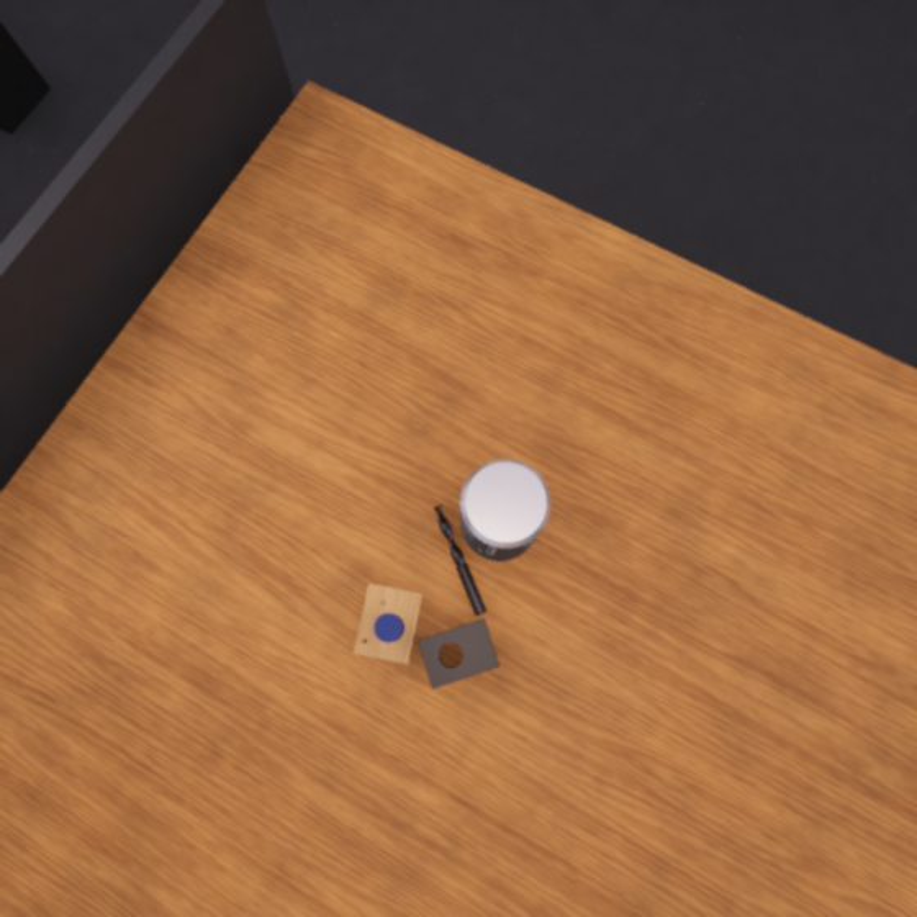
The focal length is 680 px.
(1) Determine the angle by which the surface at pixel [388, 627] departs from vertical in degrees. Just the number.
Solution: 90
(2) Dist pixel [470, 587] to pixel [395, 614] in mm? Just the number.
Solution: 74
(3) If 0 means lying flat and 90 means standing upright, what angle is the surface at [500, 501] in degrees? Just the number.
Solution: 0
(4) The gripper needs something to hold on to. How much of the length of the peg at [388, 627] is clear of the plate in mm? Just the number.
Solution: 21
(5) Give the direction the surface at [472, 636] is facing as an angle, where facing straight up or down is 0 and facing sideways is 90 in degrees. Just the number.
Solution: 0
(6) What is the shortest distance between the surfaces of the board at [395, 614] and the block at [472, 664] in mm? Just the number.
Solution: 5
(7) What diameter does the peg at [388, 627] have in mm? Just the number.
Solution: 26
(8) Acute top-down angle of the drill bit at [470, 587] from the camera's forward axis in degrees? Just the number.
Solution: 21
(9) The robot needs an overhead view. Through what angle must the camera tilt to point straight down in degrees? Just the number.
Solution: 15
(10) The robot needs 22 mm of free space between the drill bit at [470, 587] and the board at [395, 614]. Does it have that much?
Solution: yep
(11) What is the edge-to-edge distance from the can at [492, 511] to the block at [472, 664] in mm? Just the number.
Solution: 54
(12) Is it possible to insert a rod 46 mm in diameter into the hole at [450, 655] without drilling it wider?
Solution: nope
